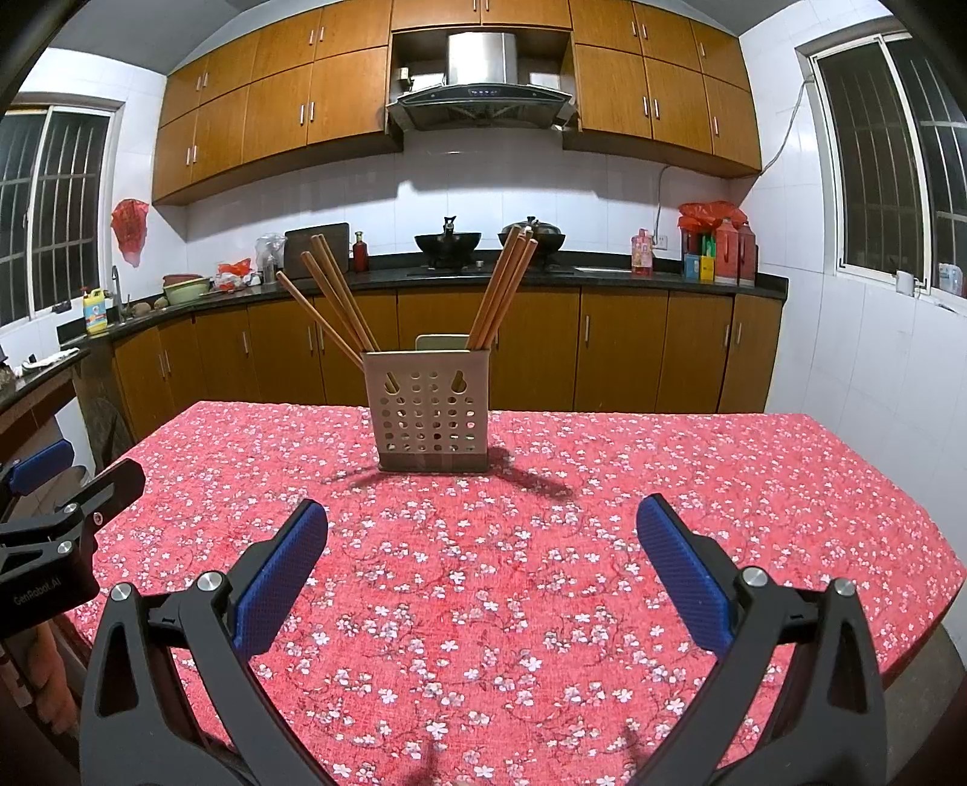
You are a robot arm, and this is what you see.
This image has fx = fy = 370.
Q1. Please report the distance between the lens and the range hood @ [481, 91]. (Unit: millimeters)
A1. 1262

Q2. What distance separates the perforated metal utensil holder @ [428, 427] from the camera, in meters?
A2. 0.401

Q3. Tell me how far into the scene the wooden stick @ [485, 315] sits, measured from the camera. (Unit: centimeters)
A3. 34.0

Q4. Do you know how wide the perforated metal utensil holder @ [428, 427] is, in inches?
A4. 5.0

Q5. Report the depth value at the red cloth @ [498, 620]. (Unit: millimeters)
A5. 234

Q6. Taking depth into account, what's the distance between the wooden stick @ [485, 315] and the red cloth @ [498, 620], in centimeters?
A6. 25.9

